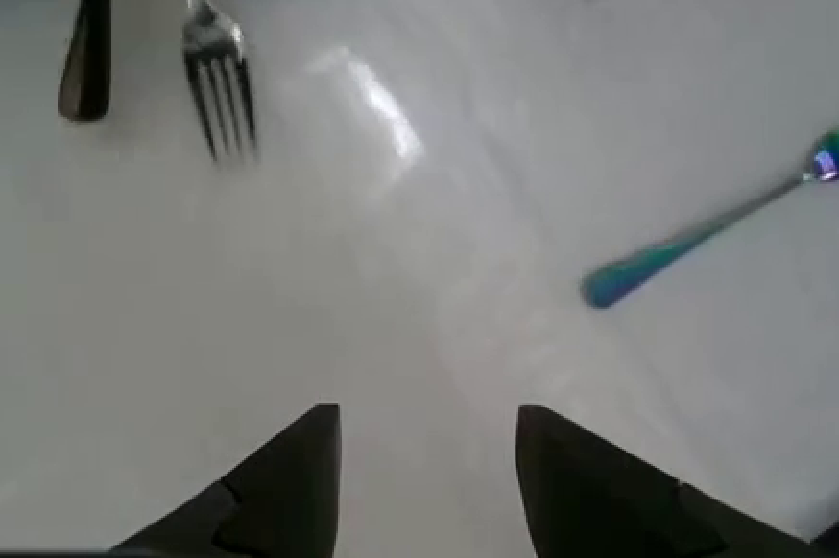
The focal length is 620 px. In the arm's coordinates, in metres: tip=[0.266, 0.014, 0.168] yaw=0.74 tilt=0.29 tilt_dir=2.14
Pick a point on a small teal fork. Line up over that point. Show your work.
Small teal fork: at (768, 196)
Spot straight below the gripper: (376, 336)
Offset right in the picture ≈ 0.189 m
Offset up in the picture ≈ 0.066 m
Picture right, in the arm's axes = (cos(yaw), sin(yaw)) = (cos(0.74), sin(0.74)) = (0.738, 0.674)
Picture up, in the arm's axes = (-sin(yaw), cos(yaw)) = (-0.674, 0.738)
Move = offset right × picture right + offset up × picture up = 0.189 × (0.738, 0.674) + 0.066 × (-0.674, 0.738) = (0.095, 0.176) m
Target = tip + move = (0.266, 0.014) + (0.095, 0.176) = (0.361, 0.190) m
Length of the move = √(0.095² + 0.176²) = 0.200 m
Lined up to begin with (within 0.02 m)? 0.200 ≥ 0.02, so no
